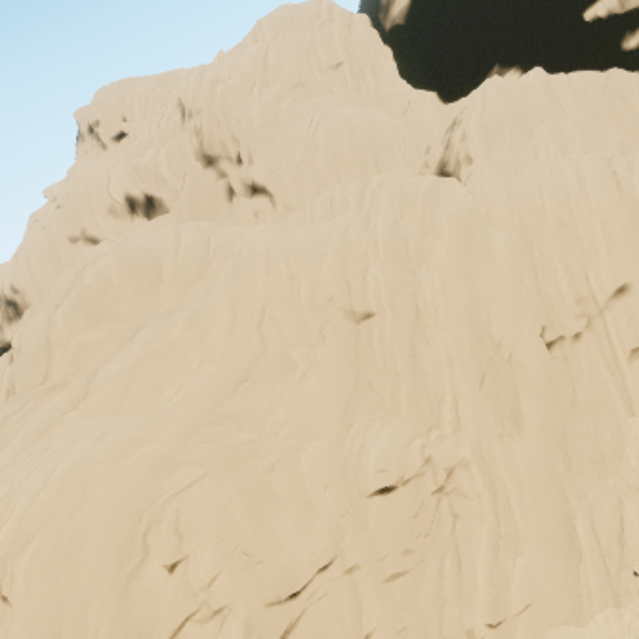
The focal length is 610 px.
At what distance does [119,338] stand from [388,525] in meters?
12.2

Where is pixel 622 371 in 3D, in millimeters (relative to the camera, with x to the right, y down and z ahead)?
(12859, 1851, 29247)

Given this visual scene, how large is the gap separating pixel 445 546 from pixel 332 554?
15.0ft

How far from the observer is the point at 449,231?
2837 cm

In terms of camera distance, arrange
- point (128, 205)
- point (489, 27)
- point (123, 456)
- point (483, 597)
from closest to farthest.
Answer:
point (123, 456) < point (483, 597) < point (128, 205) < point (489, 27)

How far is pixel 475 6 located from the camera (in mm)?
46735

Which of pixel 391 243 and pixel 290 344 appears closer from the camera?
pixel 290 344

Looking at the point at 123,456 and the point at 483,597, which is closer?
the point at 123,456

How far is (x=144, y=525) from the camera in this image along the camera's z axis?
17167mm

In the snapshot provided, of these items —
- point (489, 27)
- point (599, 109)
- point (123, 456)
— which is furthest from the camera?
point (489, 27)

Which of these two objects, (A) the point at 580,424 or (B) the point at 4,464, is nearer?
(B) the point at 4,464

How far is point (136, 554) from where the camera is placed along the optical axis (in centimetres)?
1691

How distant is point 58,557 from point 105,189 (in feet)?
98.9

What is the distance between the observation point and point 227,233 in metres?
29.8

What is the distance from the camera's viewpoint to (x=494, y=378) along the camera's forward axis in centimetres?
2633

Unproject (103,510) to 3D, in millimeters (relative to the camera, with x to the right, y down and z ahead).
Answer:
(-5962, 5074, 17124)

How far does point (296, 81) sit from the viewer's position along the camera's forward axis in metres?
46.1

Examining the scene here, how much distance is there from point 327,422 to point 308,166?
61.0ft

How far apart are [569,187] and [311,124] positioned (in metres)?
16.4

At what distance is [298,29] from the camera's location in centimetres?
5010

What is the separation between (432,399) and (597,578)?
281 inches

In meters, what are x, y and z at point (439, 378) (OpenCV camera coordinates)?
(4.38, 1.99, 24.75)

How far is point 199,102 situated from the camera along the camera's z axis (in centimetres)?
4174
